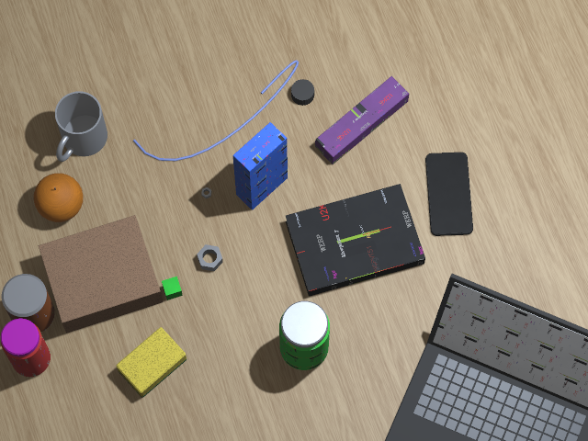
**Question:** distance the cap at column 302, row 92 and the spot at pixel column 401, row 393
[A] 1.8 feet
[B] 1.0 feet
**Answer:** [A]

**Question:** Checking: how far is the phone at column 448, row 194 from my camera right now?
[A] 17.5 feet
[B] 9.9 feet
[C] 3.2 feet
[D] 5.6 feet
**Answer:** [B]

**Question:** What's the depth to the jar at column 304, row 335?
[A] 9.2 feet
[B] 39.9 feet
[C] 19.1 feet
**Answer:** [A]

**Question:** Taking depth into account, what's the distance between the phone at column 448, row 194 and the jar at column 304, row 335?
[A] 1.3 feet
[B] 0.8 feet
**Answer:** [A]

